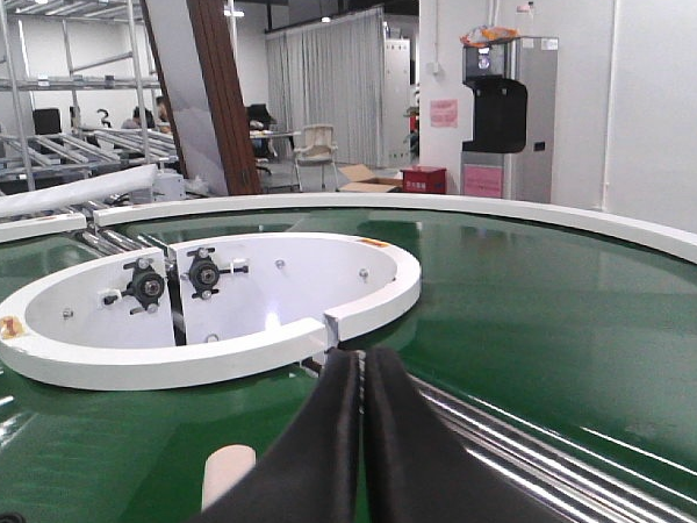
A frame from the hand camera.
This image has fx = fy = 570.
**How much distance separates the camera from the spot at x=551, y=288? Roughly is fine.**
926mm

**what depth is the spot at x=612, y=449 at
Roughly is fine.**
513mm

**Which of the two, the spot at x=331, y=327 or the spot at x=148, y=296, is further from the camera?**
The spot at x=148, y=296

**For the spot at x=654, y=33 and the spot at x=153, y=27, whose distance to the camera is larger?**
The spot at x=654, y=33

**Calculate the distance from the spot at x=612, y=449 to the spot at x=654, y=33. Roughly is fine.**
3212mm

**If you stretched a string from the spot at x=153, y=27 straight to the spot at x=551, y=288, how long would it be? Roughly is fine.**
1956mm

